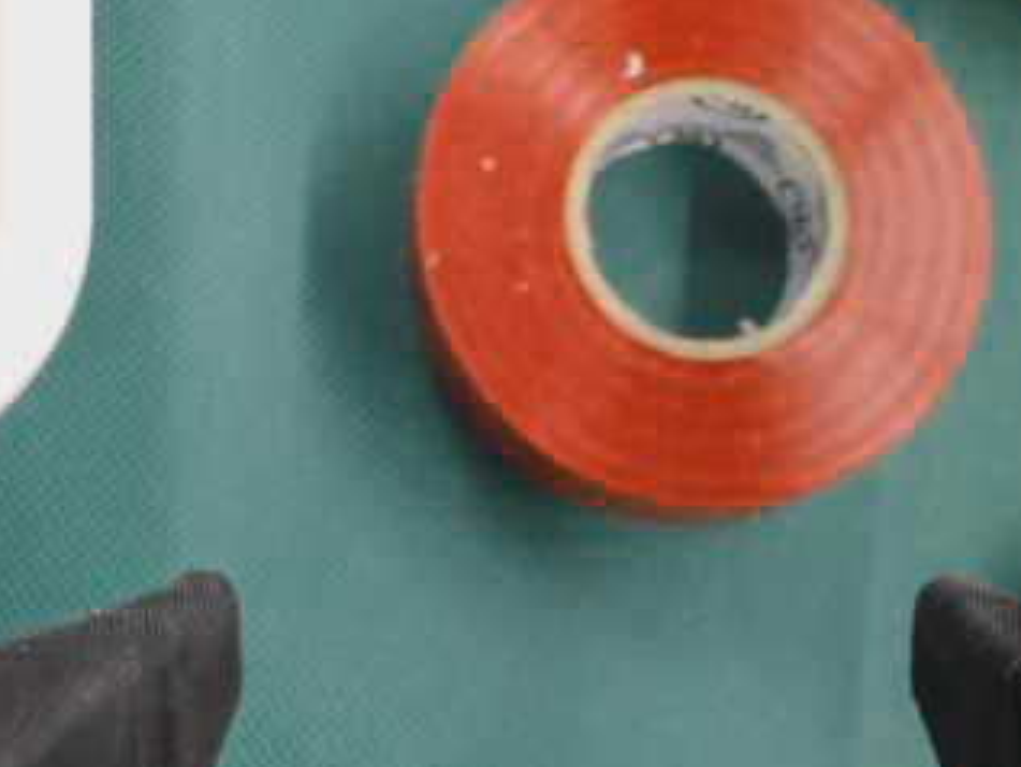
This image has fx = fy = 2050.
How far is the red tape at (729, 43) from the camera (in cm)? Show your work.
Real span: about 7.4 cm
Edges: (417, 228), (990, 228)
Span in the image = 990 - 417 = 573 px
Distance = focal length * real span / span in the image = 2050 * 7.4 / 573 = 26.5 cm
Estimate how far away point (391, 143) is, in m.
0.272
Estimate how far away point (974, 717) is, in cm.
15.7
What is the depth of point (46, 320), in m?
0.224
